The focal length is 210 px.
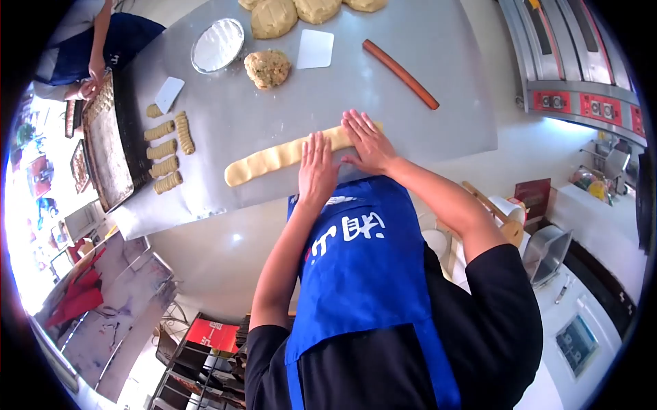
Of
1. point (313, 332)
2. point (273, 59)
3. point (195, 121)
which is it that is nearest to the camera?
point (313, 332)

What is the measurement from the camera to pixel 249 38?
45.9cm

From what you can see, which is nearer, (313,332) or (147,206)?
(313,332)

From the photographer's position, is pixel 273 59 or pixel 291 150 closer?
pixel 273 59

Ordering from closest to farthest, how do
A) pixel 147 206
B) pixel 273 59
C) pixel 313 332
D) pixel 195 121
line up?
pixel 313 332
pixel 273 59
pixel 195 121
pixel 147 206

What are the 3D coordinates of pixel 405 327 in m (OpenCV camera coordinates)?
(0.082, 0.139, 0.191)

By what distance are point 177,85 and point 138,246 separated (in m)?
2.006

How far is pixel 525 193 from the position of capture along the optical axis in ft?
4.134

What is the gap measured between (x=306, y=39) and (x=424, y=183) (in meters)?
0.500

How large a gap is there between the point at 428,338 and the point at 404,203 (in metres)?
0.366

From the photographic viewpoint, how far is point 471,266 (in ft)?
0.819

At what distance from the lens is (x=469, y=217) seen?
1.106 ft

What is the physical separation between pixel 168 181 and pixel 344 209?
64.7cm

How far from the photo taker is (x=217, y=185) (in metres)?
0.630

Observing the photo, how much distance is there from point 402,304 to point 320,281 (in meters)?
0.149

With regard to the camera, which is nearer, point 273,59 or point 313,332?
point 313,332

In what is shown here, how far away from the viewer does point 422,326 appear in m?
0.186

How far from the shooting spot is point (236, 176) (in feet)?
1.951

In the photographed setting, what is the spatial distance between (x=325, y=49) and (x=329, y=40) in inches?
1.30

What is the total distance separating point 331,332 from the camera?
8.30 inches

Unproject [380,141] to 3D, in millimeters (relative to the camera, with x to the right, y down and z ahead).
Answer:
(125, -153, 512)

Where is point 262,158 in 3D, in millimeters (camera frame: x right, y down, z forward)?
(-196, -124, 580)

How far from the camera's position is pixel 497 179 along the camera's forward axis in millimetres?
1333
